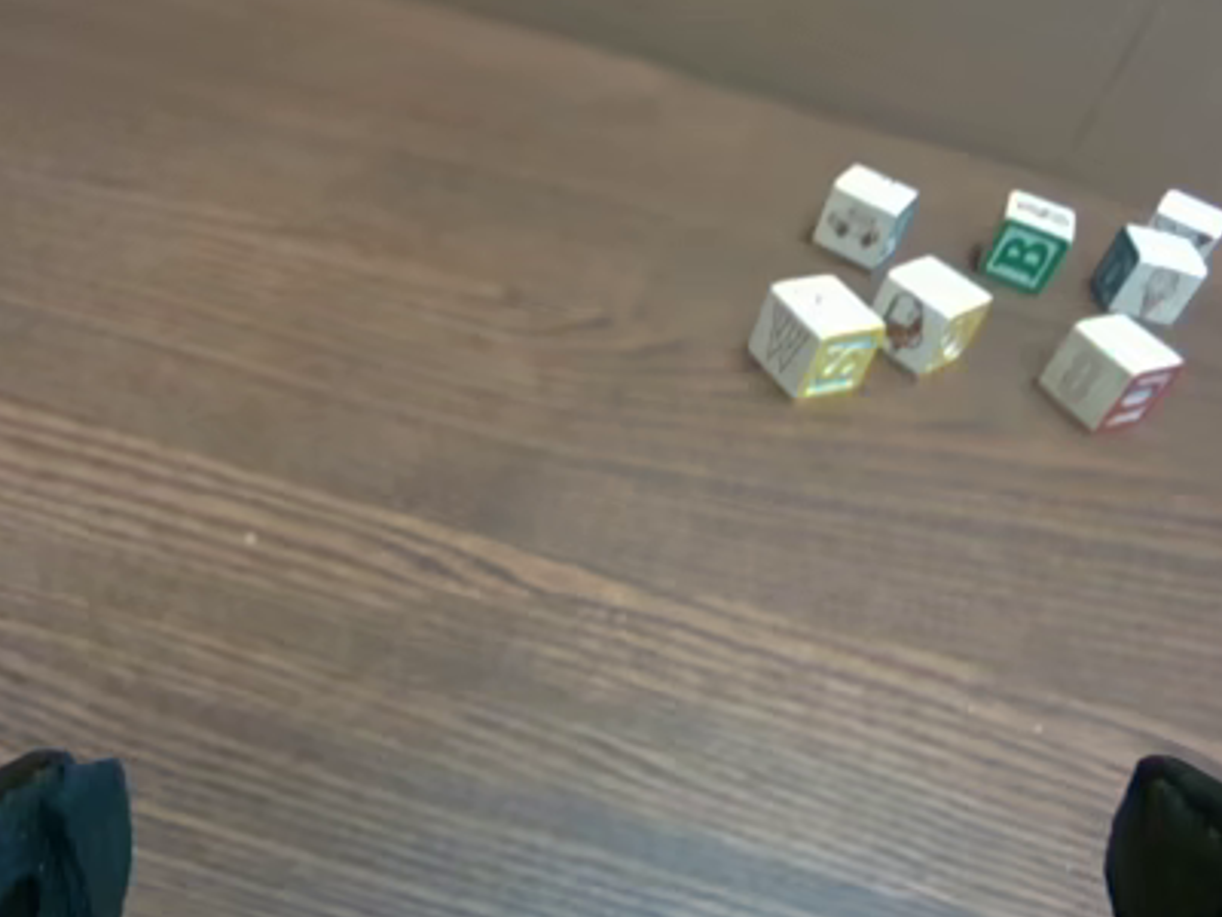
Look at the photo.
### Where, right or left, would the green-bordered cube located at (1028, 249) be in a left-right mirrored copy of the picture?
Left

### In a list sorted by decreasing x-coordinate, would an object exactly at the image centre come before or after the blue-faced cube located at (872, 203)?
After

